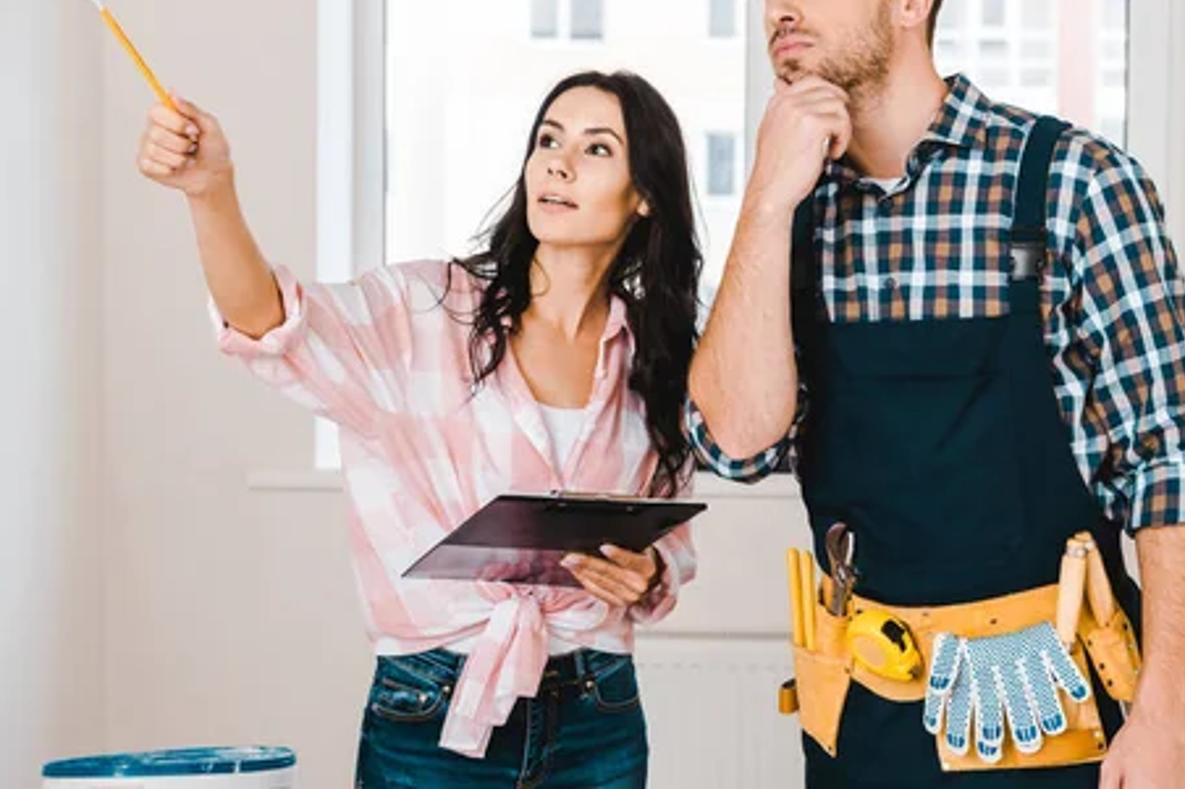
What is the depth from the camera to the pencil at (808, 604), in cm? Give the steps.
Opposite edges: (805, 551), (806, 645)
Real span across the line of sight ~ 9.3 cm
Span in pixels = sqrt((806 - 805)**2 + (645 - 551)**2) = 94 px
Focal length ~ 2000 px
Distance from the camera = focal length * real span / span in pixels = 2000 * 9.3 / 94 = 197.9 cm
